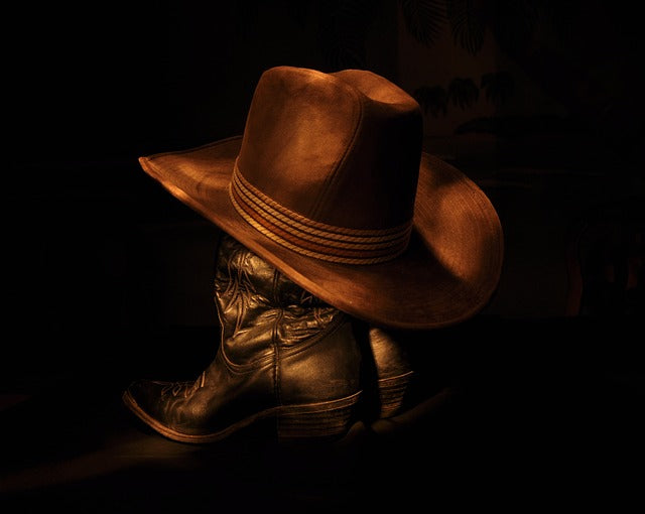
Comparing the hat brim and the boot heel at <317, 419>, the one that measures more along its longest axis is the hat brim.
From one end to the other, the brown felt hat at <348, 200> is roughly 37.3 centimetres.
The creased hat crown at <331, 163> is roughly 20.0 centimetres across.
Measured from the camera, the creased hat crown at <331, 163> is 92.1 centimetres away.
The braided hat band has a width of 3.4 centimetres.
